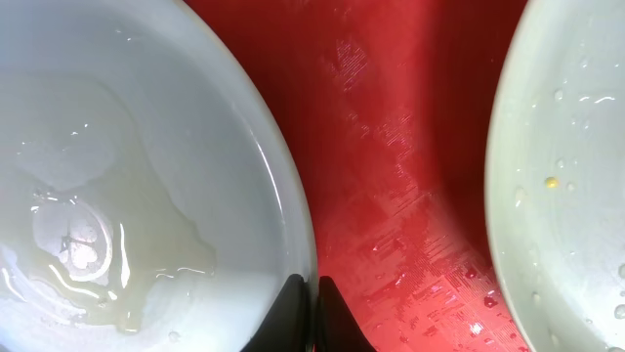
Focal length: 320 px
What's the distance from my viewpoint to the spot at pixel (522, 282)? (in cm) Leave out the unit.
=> 9.0
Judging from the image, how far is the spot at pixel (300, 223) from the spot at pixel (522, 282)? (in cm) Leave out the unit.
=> 6.7
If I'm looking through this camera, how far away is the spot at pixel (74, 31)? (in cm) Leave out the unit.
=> 9.8
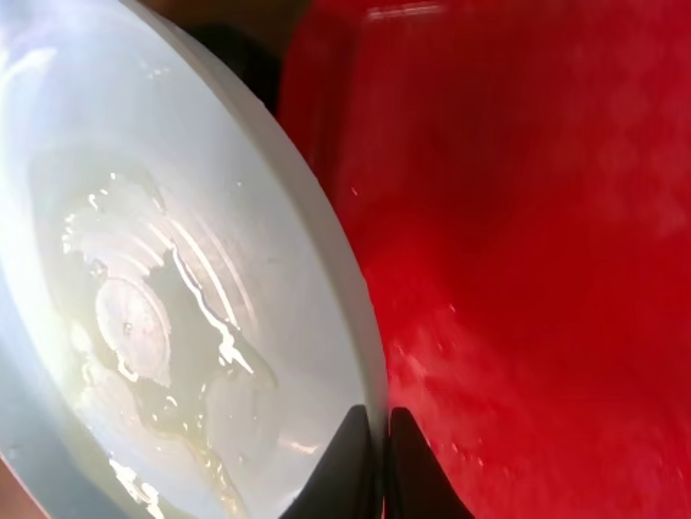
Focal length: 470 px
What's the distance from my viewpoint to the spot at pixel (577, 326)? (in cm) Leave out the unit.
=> 16.6
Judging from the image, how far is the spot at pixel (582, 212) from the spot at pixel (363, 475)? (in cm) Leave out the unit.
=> 13.6
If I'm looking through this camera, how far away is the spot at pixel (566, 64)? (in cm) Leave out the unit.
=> 16.5
